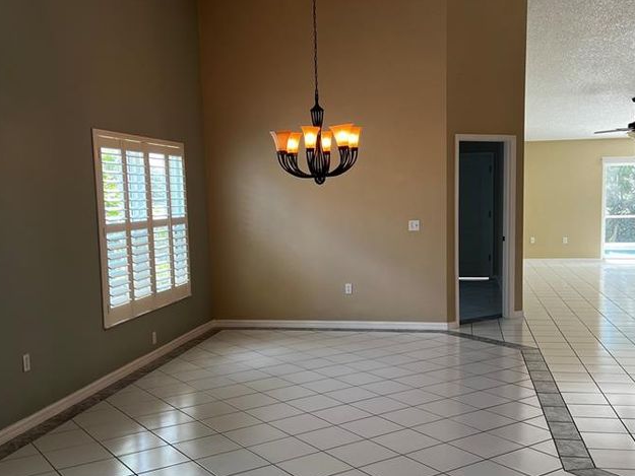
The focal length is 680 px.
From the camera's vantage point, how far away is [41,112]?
4293mm

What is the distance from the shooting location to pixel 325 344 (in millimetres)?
6163

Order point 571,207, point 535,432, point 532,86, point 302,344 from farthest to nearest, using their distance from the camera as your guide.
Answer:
point 571,207
point 532,86
point 302,344
point 535,432

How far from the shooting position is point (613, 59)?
30.0ft

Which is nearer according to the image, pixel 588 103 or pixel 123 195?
pixel 123 195

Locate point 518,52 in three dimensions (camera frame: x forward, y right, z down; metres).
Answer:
(6.91, 2.03, -1.87)

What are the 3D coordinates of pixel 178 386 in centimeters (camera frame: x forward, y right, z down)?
(493, -102, 109)

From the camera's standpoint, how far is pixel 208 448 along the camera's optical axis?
12.1 feet

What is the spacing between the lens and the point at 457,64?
647cm

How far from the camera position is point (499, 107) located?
22.3ft

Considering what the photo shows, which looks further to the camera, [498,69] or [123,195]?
[498,69]

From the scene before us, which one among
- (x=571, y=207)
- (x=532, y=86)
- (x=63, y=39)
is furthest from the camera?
(x=571, y=207)

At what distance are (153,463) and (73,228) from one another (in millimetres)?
1844

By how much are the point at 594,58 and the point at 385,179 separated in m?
4.34

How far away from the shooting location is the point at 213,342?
20.9ft

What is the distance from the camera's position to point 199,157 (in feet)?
22.1

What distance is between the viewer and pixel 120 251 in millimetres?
5169

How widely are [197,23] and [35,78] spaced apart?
9.18 ft

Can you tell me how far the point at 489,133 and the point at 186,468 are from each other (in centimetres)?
465

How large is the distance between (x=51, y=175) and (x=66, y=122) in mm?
395

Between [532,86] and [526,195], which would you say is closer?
[532,86]

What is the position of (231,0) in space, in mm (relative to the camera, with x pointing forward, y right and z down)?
(6708, -842, -2312)

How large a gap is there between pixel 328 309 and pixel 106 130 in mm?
2900
